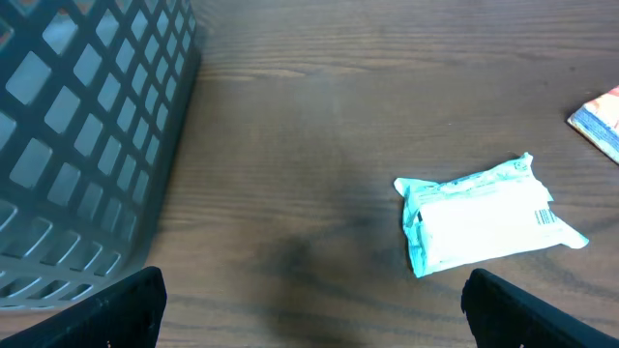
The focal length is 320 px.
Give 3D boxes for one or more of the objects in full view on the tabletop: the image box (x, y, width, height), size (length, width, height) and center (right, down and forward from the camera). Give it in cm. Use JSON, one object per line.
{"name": "light blue plastic packet", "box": [395, 153, 194, 124], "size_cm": [12.8, 7.9, 2.8], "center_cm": [13.8, 3.0, 24.9]}

